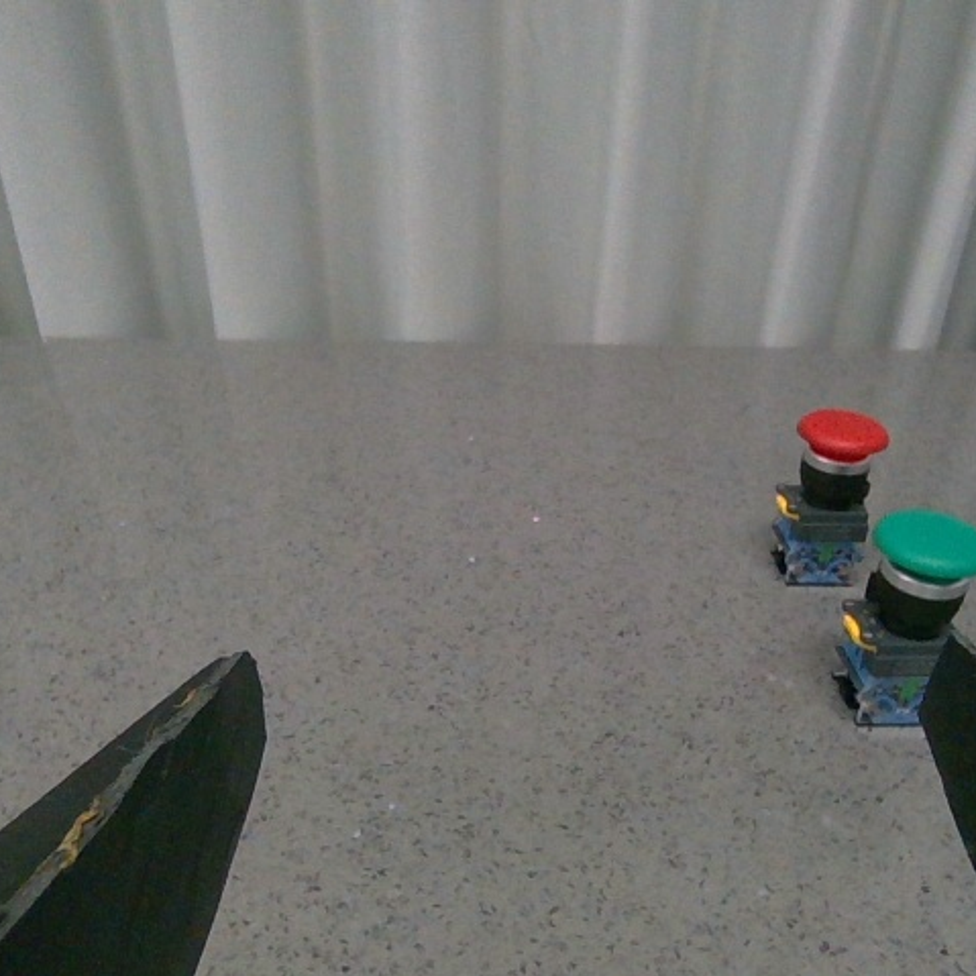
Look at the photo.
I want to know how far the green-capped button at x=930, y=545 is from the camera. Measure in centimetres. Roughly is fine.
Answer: About 28cm.
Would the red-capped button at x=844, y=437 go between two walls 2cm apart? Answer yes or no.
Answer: No.
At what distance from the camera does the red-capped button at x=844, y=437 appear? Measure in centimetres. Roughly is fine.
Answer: About 35cm.
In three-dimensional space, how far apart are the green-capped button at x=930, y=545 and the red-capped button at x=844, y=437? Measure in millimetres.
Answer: About 85mm.
